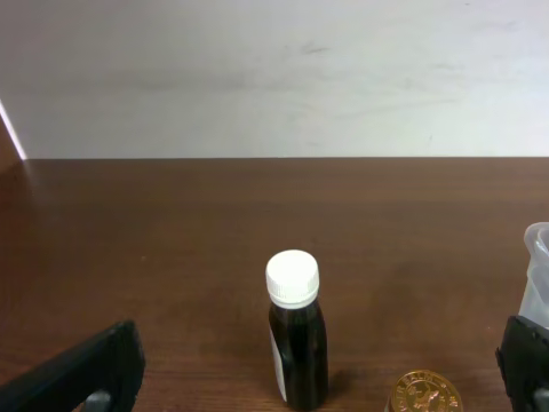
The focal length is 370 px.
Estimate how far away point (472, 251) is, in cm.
40.0
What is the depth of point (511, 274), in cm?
36.8
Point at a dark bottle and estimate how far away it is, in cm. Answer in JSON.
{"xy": [297, 332], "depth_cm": 21.3}
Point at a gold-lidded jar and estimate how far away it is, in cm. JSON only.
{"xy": [423, 393], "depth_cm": 20.5}
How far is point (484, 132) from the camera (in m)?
0.596
